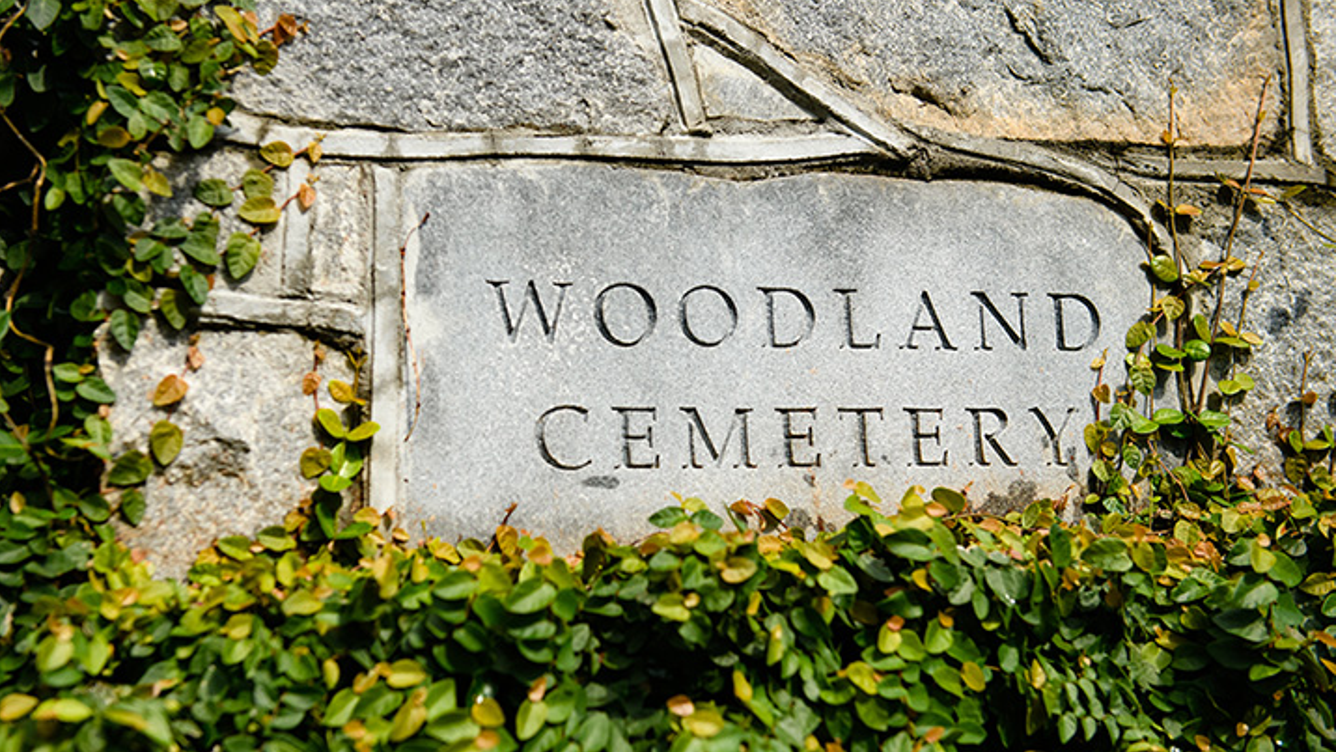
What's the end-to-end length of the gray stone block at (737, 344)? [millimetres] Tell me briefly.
Around 481 millimeters, longest side.
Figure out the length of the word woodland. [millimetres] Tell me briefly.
Estimated 388 millimeters.
